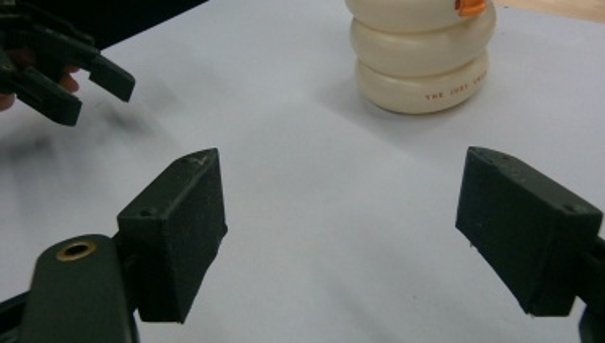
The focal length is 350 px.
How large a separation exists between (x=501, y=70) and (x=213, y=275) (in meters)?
0.272

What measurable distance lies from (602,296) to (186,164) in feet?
0.315

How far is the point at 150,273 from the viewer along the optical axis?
0.073 metres

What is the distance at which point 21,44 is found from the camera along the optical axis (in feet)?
0.960

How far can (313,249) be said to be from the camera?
0.206 m

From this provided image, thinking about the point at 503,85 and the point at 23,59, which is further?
the point at 23,59

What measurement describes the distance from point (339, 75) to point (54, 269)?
0.989 feet

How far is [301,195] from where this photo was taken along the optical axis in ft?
0.778

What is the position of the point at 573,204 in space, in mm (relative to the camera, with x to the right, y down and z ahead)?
(56, 7, 71)

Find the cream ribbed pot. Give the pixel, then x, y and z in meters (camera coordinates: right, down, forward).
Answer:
(422, 46), at (0.077, -0.080, 0.225)

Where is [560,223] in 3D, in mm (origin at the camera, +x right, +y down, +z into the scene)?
(52, 10, 68)

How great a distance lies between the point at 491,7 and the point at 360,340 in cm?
21.6

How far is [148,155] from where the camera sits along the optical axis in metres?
0.309

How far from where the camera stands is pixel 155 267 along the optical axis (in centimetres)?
7.3

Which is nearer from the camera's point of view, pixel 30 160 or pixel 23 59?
pixel 23 59

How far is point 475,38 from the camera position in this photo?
0.735 feet

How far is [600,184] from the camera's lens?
0.193 metres

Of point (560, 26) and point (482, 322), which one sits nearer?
point (482, 322)
